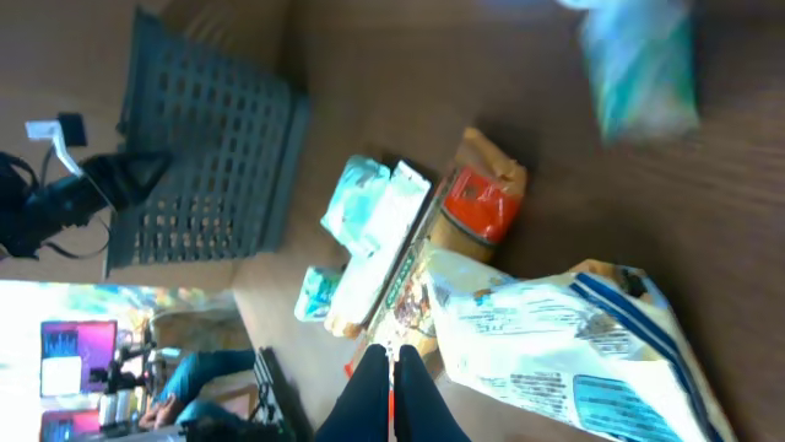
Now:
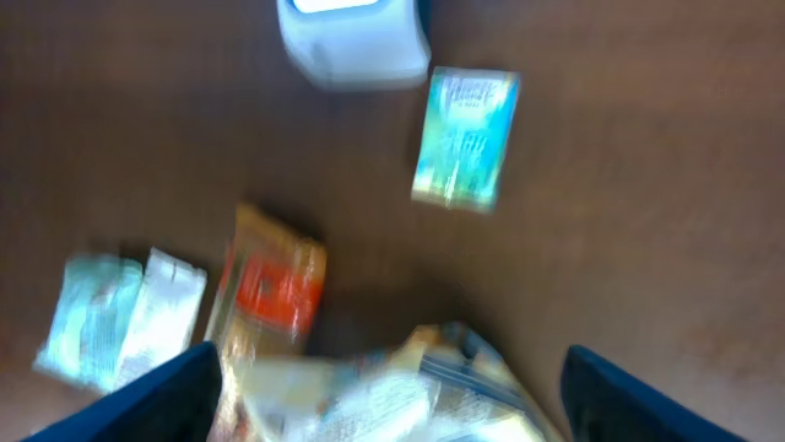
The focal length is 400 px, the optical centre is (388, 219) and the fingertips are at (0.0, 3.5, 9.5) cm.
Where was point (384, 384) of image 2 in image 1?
[538, 291]
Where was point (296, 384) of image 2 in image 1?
[465, 274]
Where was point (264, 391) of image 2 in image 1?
[440, 270]
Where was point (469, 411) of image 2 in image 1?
[613, 342]
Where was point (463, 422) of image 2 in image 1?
[602, 350]
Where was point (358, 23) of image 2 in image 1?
out of view
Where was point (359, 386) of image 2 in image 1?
[515, 286]
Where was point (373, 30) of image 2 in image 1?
out of view
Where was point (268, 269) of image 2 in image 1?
[473, 179]
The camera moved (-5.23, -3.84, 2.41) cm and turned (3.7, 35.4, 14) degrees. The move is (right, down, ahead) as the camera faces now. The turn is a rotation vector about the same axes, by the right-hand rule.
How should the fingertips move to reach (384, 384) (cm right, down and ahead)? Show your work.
Same point in image 1: (538, 291)
Lens distortion: small
With the camera's turn undone = (538, 291) rotated by (-3.7, -35.4, -14) degrees = (301, 308)
Shift in x = 301 - 384 = -83 px
Pixels from centre = 301 - 388 = -87 px
Depth = (focal length * move right - pixels from centre * move ahead) / shift = (400 * (-5.23) - (-87) * 2.41) / (-83) = (-2092 - (-209.67)) / (-83) = -1882.33 / (-83) = 22.7 cm
Right of the camera = (x - centre x) * depth / focal length = (384 - 388) * 22.7 / 400 = -0.2 cm
Down from the camera = (y - centre y) * depth / focal length = (384 - 219) * 22.7 / 400 = 9.4 cm
Offset = (right, down, depth) - fingertips = (-0.2, 9.4, 22.7) - (0.0, 3.5, 9.5) = (-0.2, 5.9, 13.2) cm
Would the fingertips close on that exact spot? no
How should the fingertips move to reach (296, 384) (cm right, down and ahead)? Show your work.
Same point in image 1: (465, 274)
Lens distortion: small
With the camera's turn undone = (465, 274) rotated by (-3.7, -35.4, -14) degrees = (224, 316)
Shift in x = 224 - 296 = -72 px
Pixels from centre = 224 - 388 = -164 px
Depth = (focal length * move right - pixels from centre * move ahead) / shift = (400 * (-5.23) - (-164) * 2.41) / (-72) = (-2092 - (-395.24)) / (-72) = -1696.76 / (-72) = 23.6 cm
Right of the camera = (x - centre x) * depth / focal length = (296 - 388) * 23.6 / 400 = -5.4 cm
Down from the camera = (y - centre y) * depth / focal length = (384 - 219) * 23.6 / 400 = 9.7 cm
Offset = (right, down, depth) - fingertips = (-5.4, 9.7, 23.6) - (0.0, 3.5, 9.5) = (-5.4, 6.2, 14.1) cm
Would the fingertips close on that exact spot? no
